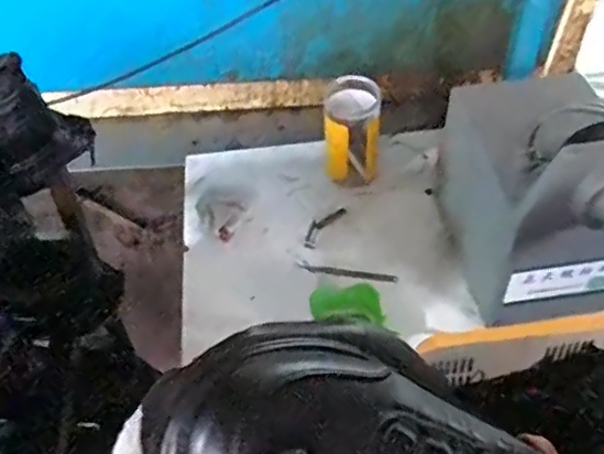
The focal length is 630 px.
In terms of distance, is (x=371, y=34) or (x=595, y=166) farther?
(x=371, y=34)

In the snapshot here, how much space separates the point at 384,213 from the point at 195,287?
0.32m

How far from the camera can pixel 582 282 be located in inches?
31.37

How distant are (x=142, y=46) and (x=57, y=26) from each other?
153 mm

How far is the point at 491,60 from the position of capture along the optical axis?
1.18 meters

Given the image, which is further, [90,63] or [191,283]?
[90,63]

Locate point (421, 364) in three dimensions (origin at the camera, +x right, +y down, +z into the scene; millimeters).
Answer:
(68, 78, 354)

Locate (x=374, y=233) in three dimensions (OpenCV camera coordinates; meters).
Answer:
(0.114, 0.010, 0.975)

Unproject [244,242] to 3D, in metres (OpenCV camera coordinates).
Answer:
(-0.088, 0.025, 0.962)

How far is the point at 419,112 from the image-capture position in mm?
1257

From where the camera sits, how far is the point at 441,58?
1201 mm

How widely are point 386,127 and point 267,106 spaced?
0.804 feet

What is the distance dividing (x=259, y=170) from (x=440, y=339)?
0.42 metres

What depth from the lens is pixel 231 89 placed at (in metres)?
1.24

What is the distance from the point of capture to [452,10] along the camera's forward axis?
3.737ft

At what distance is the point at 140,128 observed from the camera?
1244 millimetres

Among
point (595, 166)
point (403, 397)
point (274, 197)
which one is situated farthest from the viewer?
point (274, 197)

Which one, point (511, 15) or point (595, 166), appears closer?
point (595, 166)

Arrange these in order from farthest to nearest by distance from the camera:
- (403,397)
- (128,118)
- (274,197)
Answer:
(128,118) > (274,197) > (403,397)

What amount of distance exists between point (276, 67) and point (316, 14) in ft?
0.40

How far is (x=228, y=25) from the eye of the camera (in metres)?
1.15

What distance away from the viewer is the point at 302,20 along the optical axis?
3.808 feet

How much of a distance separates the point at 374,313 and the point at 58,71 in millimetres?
788
